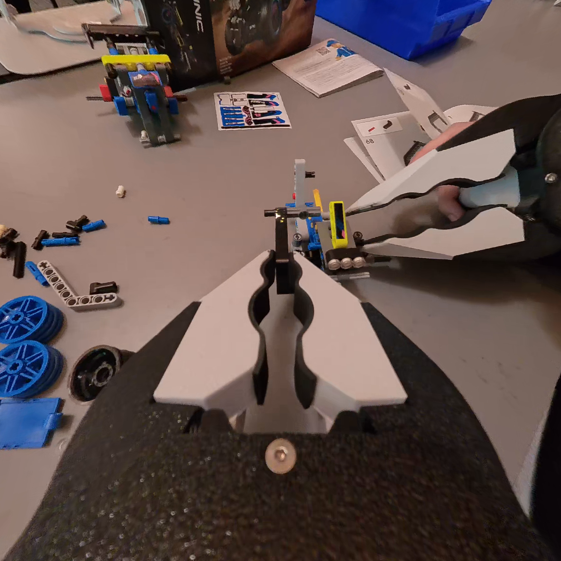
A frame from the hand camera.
[request] From the camera's viewpoint, is the spot at column 175, row 20 closer in than the long black beam at column 282, row 237? True or false?
[reply] False
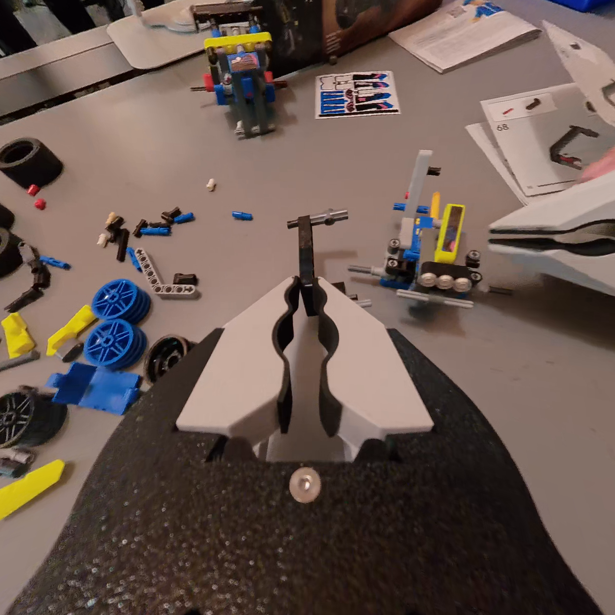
[request] From the camera's viewpoint, is the blue plate at column 93, row 387 closer in than the sticker sheet at column 357, row 94? True or false?
[reply] True
